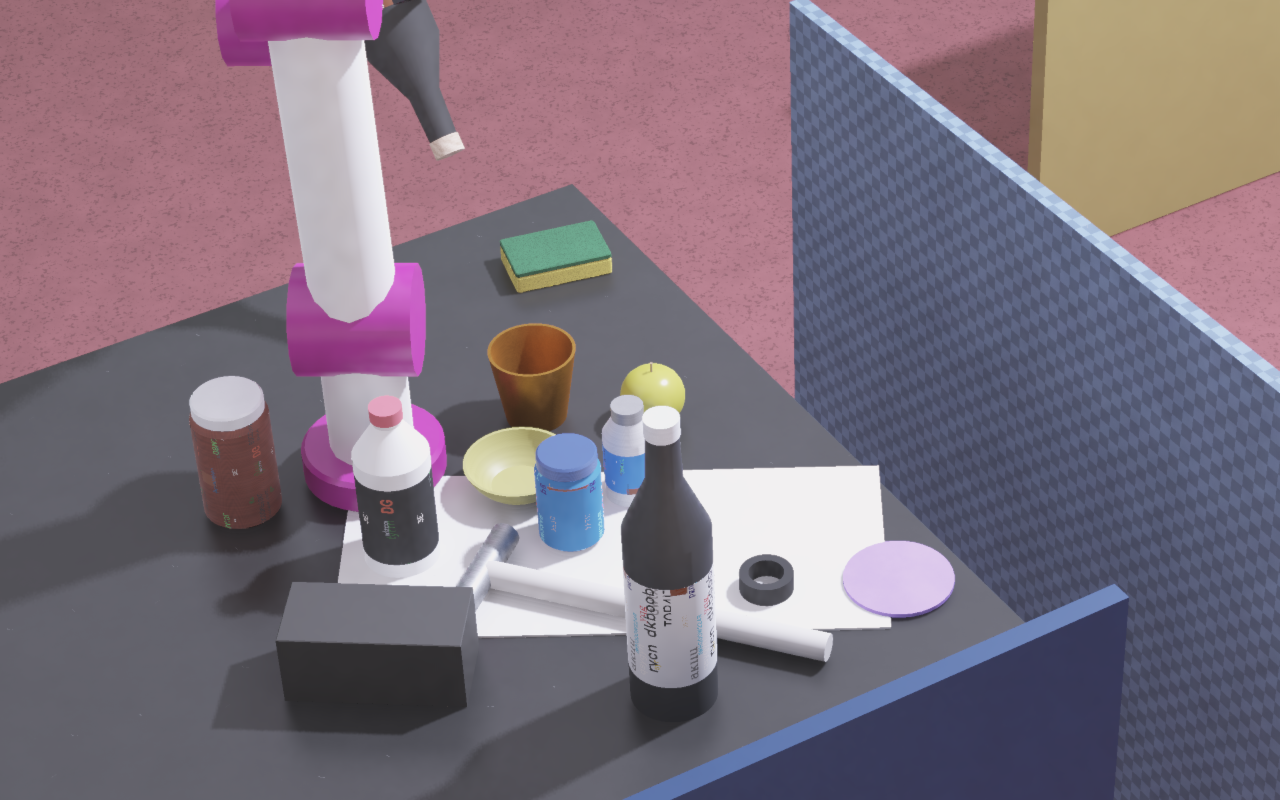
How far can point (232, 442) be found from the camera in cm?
271.5

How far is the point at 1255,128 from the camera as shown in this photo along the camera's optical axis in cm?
454.3

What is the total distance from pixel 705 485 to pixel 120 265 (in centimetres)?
197.5

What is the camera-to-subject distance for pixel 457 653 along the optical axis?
2.544m

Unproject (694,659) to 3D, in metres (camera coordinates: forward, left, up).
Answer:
(2.520, -0.046, -0.218)

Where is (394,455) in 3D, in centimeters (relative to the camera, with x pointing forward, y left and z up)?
(264.4, 21.7, -4.9)

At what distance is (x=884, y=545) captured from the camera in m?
2.718

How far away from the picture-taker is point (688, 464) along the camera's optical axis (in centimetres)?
283.3

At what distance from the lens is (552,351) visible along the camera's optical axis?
2893 mm

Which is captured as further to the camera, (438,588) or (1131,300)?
(1131,300)

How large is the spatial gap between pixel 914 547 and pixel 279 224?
211.8cm

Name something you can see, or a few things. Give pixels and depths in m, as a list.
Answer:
- bowl (505,464): 2.831 m
- hammer (612,599): 2.648 m

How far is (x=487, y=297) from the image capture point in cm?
306.1

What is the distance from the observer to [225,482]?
2744mm

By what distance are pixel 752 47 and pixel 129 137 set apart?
103.5cm

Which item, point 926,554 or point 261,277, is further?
point 261,277

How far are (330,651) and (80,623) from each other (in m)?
0.274

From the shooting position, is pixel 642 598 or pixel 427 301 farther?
pixel 427 301
